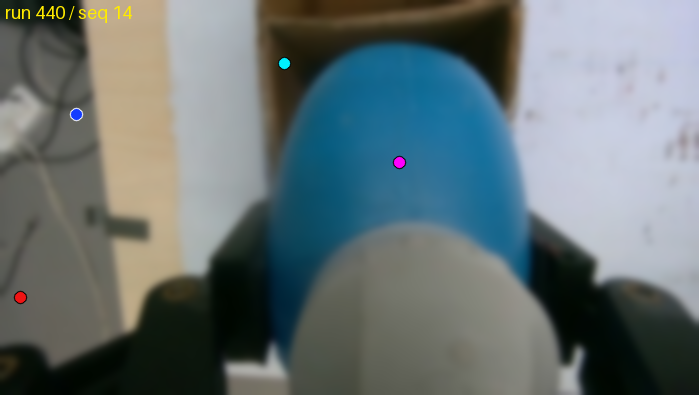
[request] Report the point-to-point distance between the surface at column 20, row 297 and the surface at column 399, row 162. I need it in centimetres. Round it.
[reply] 156 centimetres.
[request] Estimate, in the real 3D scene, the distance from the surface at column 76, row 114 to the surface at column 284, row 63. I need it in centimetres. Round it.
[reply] 115 centimetres.
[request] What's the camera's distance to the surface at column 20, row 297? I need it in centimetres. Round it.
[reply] 115 centimetres.
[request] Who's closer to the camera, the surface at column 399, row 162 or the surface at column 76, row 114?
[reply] The surface at column 399, row 162.
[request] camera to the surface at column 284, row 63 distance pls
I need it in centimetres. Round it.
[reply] 15 centimetres.
